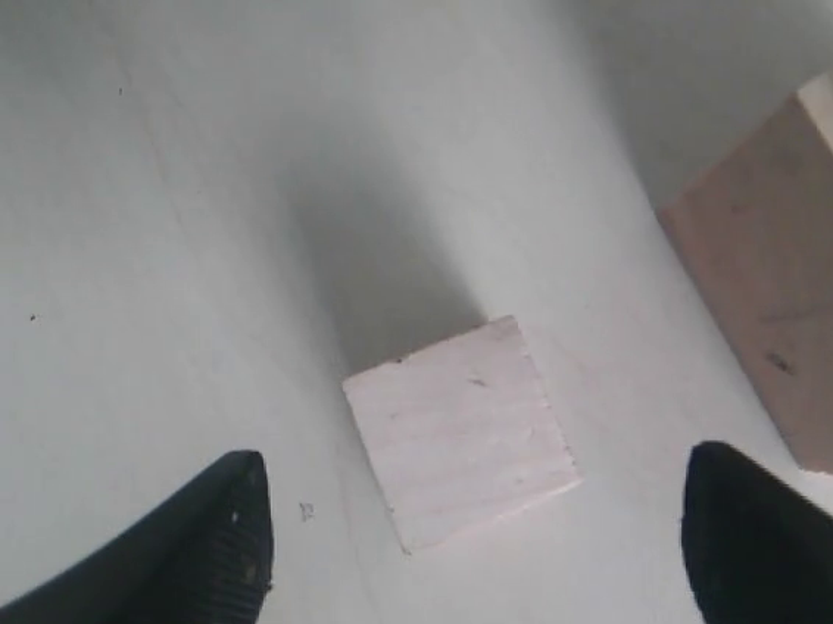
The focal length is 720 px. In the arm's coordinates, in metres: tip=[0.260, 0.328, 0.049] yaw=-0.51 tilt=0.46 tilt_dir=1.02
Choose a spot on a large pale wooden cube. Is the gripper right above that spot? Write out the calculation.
Large pale wooden cube: at (462, 437)
Spot straight below the gripper: (470, 473)
Error right in the picture: about -0.002 m
Error up in the picture: about 0.007 m
Picture right, in the arm's axes = (cos(yaw), sin(yaw)) = (cos(-0.51), sin(-0.51)) = (0.873, -0.488)
Picture up, in the arm's axes = (-sin(yaw), cos(yaw)) = (0.488, 0.873)
Move = error right * picture right + error up * picture up = -0.002 * (0.873, -0.488) + 0.007 * (0.488, 0.873) = (0.002, 0.007) m
Goal = tip + move = (0.260, 0.328) + (0.002, 0.007) = (0.262, 0.335) m
Length of the move = sqrt(0.002^2 + 0.007^2) = 0.007 m
Lined up (within 0.02 m)? 0.007 < 0.02, so yes
